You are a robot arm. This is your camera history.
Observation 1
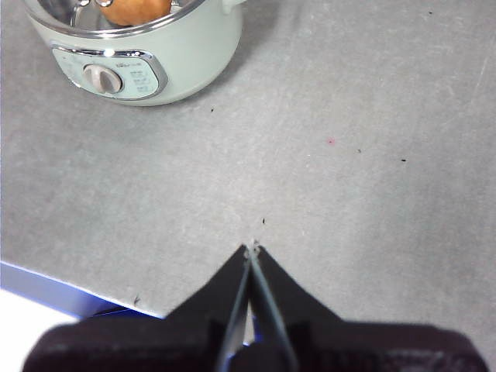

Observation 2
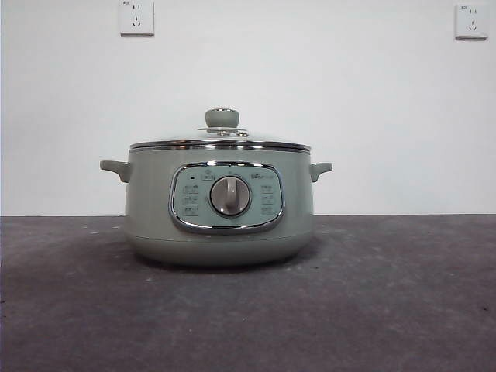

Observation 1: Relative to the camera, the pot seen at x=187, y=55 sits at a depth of 385mm.
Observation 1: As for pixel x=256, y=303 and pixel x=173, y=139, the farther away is pixel x=173, y=139.
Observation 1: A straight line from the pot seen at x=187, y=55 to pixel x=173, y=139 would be 109mm long.
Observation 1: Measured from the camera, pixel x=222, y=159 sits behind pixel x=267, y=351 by 352mm.
